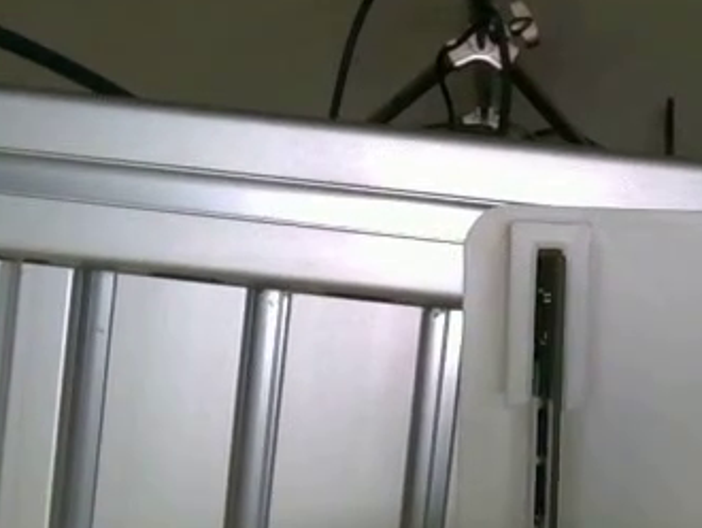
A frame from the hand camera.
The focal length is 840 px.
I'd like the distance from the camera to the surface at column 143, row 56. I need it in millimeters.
1105 millimeters
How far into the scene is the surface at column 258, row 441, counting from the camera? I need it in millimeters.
193 millimeters
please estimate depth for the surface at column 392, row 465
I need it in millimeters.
188 millimeters
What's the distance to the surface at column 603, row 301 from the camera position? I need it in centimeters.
17.2 centimeters
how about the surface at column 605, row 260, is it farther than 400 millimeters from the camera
no
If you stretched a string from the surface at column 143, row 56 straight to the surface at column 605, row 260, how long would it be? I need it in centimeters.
101.5 centimeters
